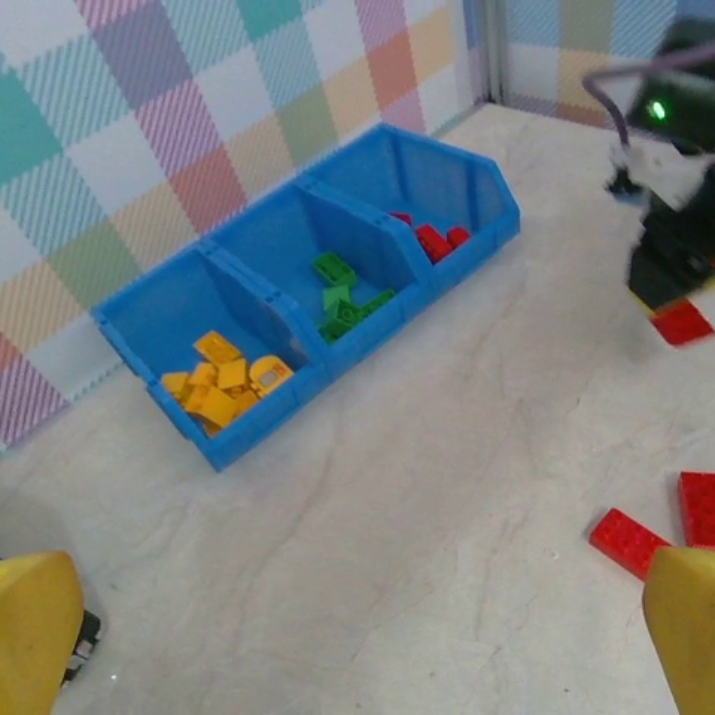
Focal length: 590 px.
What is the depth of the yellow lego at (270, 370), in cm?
65.2
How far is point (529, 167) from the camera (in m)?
0.850
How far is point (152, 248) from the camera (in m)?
0.755
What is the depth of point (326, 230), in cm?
75.5
